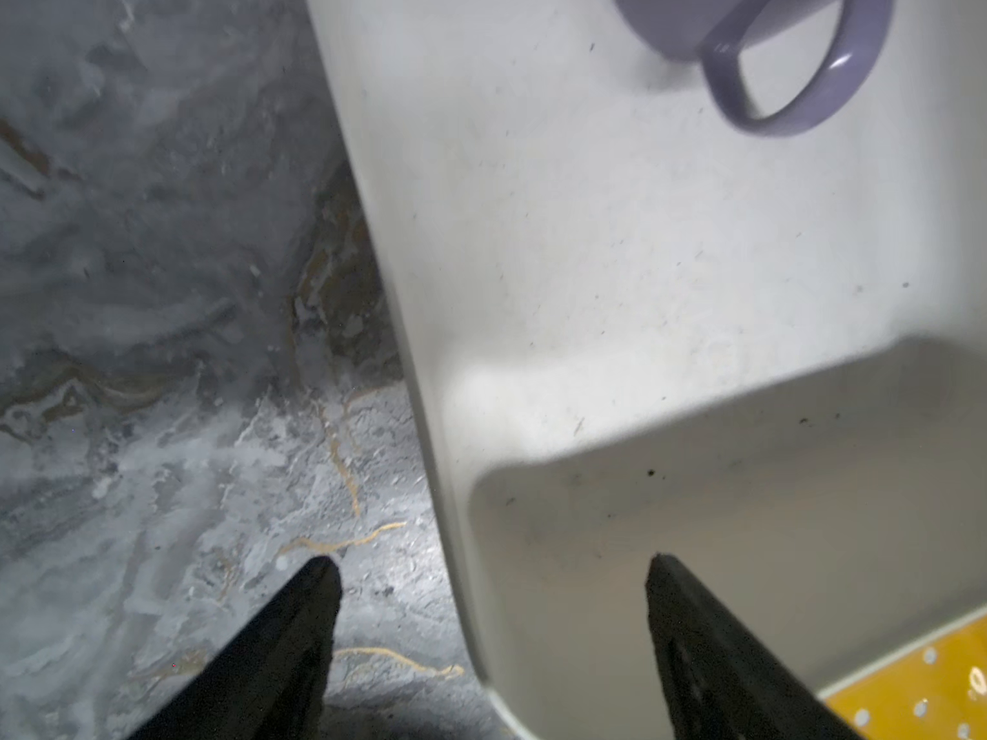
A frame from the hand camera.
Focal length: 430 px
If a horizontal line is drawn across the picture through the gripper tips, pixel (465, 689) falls below it.
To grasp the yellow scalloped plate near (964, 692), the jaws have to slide right.
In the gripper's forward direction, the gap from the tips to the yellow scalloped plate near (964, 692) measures 56 mm.
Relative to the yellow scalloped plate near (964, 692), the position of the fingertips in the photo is higher.
